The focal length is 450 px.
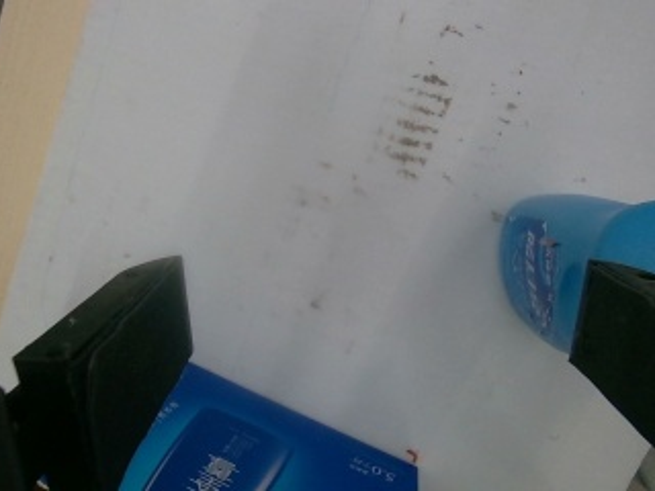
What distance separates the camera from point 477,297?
1.029 feet

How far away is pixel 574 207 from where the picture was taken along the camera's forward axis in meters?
0.200

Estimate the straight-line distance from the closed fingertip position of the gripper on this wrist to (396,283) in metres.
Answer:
0.213

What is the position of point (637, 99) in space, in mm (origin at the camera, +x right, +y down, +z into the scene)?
(202, -96, 284)

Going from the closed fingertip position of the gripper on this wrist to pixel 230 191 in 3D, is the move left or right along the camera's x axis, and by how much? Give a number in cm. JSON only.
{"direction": "left", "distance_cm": 8.5}

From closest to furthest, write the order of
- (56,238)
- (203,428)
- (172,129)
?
1. (203,428)
2. (172,129)
3. (56,238)

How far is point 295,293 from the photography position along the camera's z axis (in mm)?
335

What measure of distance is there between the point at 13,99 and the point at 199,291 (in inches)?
8.63

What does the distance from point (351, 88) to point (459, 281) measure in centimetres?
15.7

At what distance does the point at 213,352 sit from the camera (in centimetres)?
35.1

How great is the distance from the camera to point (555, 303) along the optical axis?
0.614ft

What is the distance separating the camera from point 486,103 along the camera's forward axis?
0.300 meters

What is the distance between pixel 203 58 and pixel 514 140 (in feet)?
0.759

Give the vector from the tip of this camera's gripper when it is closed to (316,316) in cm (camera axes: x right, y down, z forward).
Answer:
(-2.0, 4.6, 22.1)

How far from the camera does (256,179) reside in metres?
0.332

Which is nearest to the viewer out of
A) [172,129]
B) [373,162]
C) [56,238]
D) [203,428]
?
[203,428]

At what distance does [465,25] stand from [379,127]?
88mm

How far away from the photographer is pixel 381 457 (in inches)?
12.86

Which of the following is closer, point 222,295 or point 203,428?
point 203,428

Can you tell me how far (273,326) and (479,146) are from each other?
0.654 feet

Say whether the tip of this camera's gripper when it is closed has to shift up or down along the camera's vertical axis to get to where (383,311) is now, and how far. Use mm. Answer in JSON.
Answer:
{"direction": "down", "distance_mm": 41}

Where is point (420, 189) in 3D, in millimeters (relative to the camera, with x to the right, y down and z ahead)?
(66, -40, 313)

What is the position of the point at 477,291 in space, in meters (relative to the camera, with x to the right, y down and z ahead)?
(0.107, 0.033, 0.313)

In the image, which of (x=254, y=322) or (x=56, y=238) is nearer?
(x=254, y=322)

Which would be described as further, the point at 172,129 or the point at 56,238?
the point at 56,238

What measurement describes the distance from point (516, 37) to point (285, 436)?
0.313 m

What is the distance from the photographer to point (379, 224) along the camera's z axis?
1.049 ft
